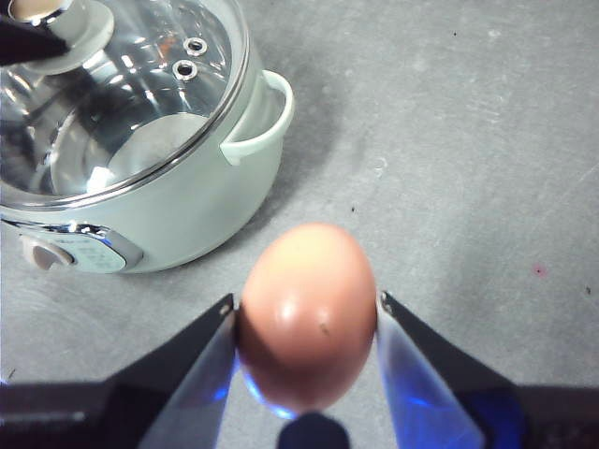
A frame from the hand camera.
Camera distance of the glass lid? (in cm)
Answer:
41.8 cm
